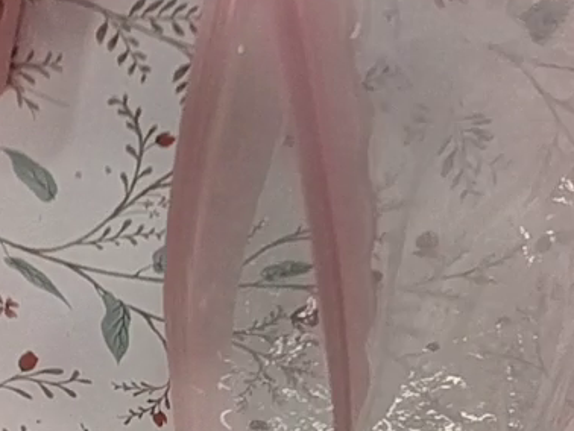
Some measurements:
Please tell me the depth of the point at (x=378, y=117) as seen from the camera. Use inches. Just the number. 7
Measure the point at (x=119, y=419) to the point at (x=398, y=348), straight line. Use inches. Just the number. 5
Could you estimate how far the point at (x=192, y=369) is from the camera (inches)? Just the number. 8
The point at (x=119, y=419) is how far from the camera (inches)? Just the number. 8
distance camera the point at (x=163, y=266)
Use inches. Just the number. 7
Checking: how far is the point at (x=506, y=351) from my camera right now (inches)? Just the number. 9
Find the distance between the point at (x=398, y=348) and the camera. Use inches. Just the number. 8
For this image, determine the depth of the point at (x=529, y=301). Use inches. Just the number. 9
